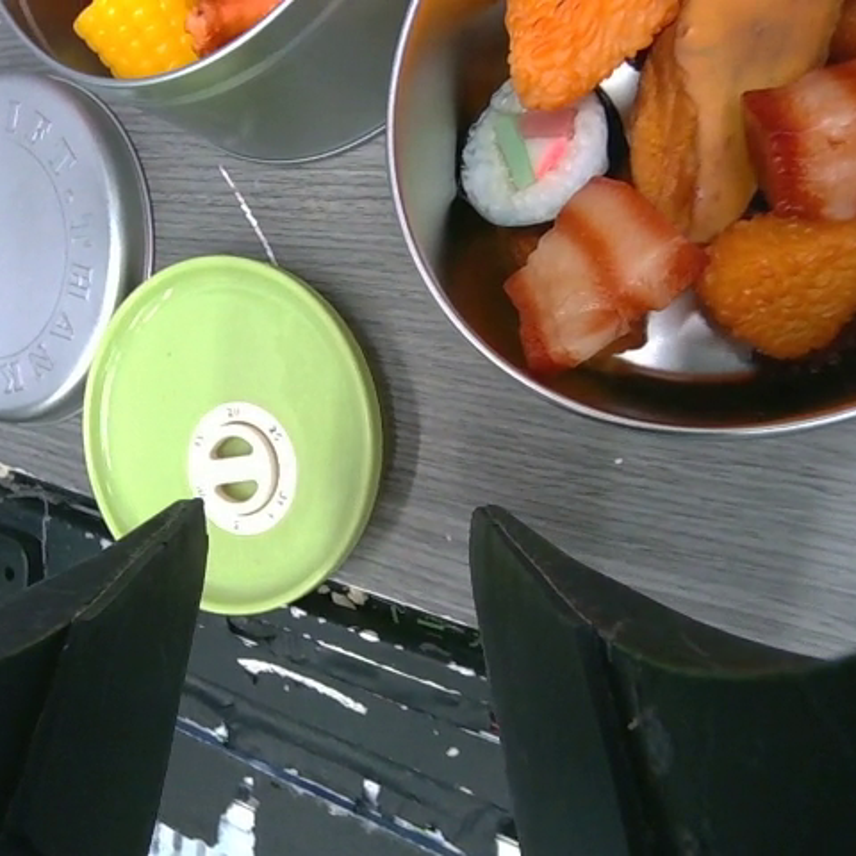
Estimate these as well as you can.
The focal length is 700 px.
remaining stroke from the jaw tips to the food at (839, 138): 0.03m
the lid at (25, 241) depth value: 0.26m
